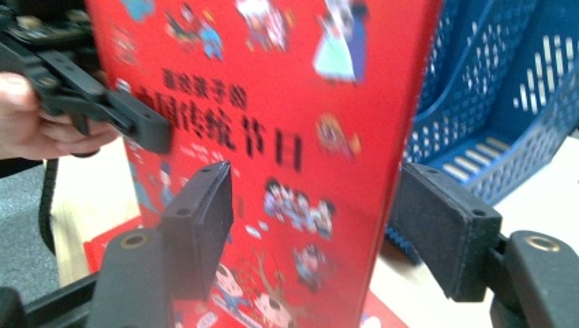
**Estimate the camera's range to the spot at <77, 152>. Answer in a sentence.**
The spot at <77, 152> sits about 234mm away.

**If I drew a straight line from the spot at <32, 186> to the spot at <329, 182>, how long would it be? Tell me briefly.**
About 1766mm.

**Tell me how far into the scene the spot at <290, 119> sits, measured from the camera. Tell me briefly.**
124mm from the camera.

